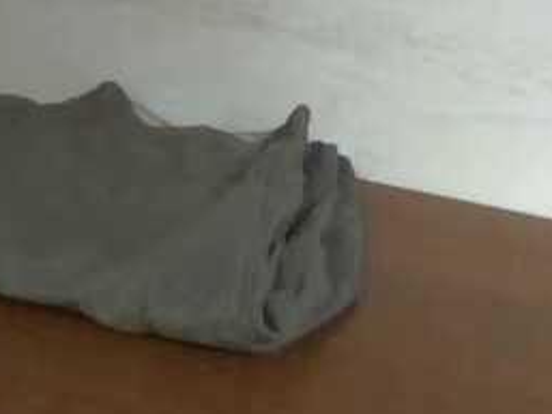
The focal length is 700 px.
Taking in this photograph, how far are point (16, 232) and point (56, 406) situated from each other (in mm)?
127

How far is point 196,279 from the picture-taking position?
402 mm

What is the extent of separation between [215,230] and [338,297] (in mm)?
88

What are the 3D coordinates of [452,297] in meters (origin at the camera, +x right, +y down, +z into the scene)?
(0.123, 0.063, 0.477)

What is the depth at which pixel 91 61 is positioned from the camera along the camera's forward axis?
65.2 centimetres

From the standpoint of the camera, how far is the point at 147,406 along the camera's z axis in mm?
350

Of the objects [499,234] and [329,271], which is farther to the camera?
[499,234]

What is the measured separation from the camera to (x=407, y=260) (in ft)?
1.685

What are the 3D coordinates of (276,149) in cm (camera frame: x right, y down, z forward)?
(0.1, -4.4, 54.8)

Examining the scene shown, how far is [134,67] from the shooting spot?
25.42 inches

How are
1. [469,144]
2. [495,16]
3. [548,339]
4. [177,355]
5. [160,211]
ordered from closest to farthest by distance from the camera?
[177,355] → [548,339] → [160,211] → [495,16] → [469,144]

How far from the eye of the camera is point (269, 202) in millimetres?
479

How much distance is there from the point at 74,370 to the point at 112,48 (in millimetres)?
359

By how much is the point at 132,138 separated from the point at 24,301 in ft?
0.669

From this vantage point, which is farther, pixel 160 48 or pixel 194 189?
pixel 160 48

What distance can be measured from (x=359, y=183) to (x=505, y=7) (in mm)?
190

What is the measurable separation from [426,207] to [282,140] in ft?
0.472

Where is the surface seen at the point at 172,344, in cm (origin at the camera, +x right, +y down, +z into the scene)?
(-5.8, 7.8, 39.6)

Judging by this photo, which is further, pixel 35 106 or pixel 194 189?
pixel 35 106

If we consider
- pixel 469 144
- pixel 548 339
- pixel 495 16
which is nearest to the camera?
pixel 548 339

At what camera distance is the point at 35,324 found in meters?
0.397

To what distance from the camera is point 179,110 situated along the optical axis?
652mm

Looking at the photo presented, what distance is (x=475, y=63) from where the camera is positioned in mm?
572
